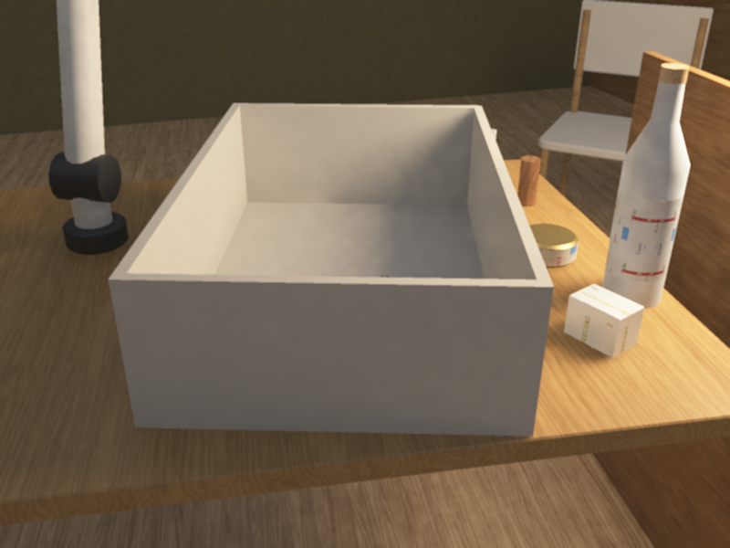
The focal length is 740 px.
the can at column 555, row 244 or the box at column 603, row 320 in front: the box
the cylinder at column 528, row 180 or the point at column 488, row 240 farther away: the cylinder at column 528, row 180
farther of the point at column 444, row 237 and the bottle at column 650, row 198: the point at column 444, row 237
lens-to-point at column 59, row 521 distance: 1590 mm
